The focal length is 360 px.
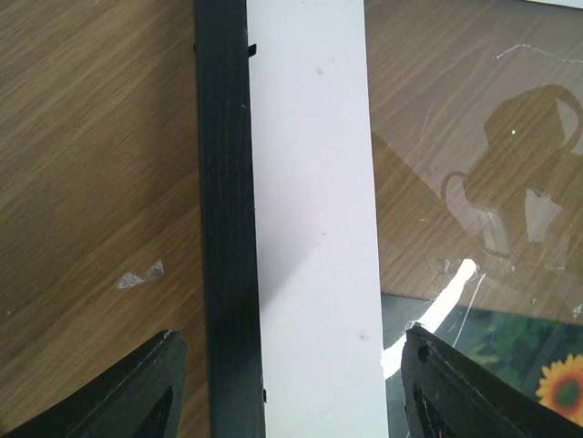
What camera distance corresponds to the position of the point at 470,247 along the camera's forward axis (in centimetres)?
17.6

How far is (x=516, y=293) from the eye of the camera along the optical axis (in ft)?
0.595

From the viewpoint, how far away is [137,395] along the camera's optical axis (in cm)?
7.1

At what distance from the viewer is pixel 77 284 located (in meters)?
0.130

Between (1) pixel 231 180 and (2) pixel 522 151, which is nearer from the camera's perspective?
(1) pixel 231 180

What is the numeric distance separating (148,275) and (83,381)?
4.4 cm

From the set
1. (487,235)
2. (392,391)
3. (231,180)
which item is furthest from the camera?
(487,235)

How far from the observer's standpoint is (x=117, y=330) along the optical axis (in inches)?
5.22

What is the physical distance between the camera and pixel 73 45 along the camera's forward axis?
13.4 centimetres

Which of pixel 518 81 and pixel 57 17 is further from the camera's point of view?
pixel 518 81

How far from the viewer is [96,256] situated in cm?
13.2

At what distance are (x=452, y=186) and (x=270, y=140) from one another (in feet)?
0.320

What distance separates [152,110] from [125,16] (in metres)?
0.039

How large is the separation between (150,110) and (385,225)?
0.366ft

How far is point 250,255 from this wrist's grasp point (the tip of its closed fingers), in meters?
0.038

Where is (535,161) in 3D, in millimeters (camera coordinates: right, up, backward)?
(132, 33, -190)

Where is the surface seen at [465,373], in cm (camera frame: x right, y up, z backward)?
(3.3, -2.8, -6.6)

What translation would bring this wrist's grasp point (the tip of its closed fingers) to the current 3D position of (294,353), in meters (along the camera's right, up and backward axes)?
(0.001, -0.014, -0.038)

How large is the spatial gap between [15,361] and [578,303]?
0.262 meters

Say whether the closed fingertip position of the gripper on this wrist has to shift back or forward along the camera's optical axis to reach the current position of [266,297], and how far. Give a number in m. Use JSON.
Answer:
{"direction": "forward", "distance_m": 0.035}

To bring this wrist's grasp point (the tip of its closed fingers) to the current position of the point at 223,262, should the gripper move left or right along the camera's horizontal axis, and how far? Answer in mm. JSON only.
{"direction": "left", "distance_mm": 23}

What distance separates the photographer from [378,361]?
142 millimetres

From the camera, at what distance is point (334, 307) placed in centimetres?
13.8

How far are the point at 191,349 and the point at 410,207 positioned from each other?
4.51 inches

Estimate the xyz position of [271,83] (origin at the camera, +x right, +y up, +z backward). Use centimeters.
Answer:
(-0.7, 5.3, -13.5)

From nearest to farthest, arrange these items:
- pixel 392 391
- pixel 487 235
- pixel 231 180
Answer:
1. pixel 231 180
2. pixel 392 391
3. pixel 487 235

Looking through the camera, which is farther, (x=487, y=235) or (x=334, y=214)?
(x=487, y=235)
